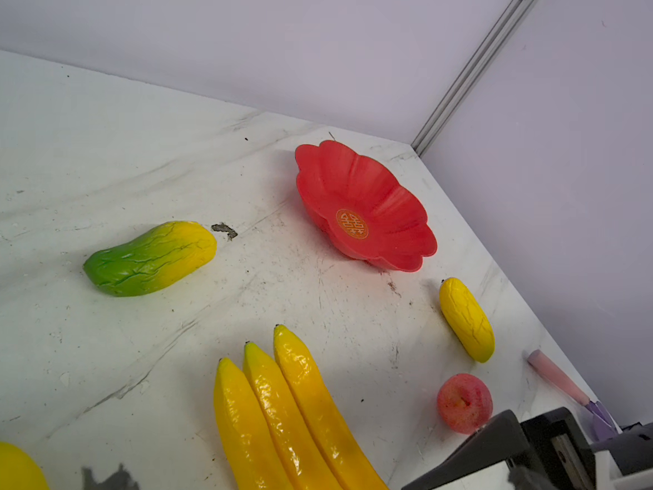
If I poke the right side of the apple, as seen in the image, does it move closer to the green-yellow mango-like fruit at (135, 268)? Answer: yes
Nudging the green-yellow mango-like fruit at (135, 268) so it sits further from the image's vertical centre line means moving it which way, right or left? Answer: left
